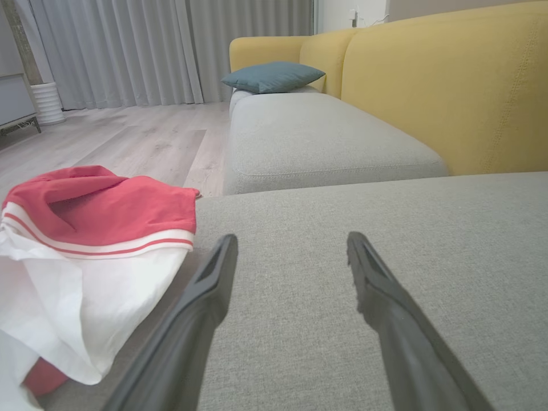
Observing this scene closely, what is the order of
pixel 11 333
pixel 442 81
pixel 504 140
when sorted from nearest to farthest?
pixel 11 333 < pixel 504 140 < pixel 442 81

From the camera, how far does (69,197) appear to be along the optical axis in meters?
0.250

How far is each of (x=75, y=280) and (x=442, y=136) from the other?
855 mm

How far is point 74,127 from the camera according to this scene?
8.760ft

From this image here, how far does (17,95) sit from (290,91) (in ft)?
7.391

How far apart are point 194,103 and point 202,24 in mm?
864

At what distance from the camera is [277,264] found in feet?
0.955

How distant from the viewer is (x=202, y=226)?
0.374 meters

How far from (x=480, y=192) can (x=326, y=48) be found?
66.12 inches

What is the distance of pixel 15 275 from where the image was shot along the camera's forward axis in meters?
0.181

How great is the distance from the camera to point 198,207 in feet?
1.428

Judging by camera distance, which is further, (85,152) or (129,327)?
(85,152)

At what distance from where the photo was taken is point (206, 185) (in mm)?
1402

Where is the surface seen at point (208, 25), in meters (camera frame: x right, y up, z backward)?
(-0.744, 2.061, -3.281)

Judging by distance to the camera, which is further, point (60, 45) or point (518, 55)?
point (60, 45)

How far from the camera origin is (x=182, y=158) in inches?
69.93

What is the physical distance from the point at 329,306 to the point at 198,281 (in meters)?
0.184

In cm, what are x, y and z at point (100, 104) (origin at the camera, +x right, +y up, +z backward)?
(-212.5, 123.4, -354.0)

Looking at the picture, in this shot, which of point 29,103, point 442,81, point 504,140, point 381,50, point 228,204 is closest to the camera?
point 228,204

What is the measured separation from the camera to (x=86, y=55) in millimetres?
3278

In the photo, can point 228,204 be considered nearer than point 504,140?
Yes

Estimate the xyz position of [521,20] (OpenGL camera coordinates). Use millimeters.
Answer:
(509, 384, -535)

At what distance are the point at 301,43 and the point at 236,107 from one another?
1.647 metres
